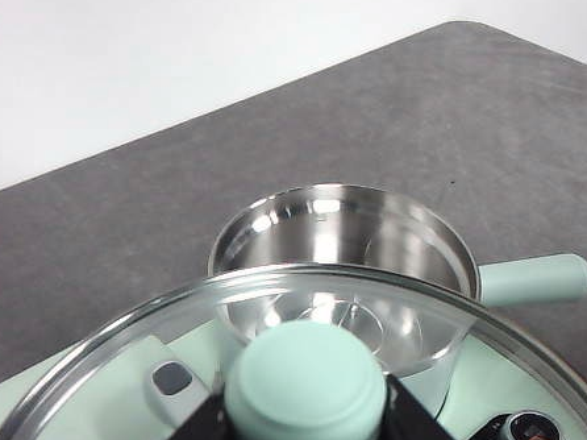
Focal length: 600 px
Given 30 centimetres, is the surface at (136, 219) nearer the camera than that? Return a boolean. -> False
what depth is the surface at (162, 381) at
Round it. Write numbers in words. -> Seventeen centimetres.
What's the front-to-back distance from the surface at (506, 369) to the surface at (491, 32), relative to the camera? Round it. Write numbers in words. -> Seventy-eight centimetres.
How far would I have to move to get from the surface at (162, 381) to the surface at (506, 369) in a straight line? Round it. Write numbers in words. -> Ten centimetres.
